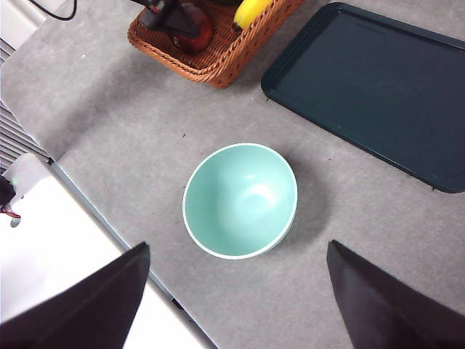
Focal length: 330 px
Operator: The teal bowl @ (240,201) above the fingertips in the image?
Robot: Yes.
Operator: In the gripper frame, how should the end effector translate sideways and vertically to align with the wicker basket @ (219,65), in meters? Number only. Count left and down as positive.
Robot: (0.023, -0.051)
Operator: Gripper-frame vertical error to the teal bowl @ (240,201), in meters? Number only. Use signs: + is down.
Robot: 0.096
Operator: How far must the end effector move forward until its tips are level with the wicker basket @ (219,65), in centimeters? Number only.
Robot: 31.0
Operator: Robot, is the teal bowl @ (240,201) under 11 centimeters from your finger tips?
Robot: No.
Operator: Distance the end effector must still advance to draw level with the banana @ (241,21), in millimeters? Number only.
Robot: 367
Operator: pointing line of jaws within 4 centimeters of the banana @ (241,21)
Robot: No.
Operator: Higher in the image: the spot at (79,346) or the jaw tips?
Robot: The jaw tips.
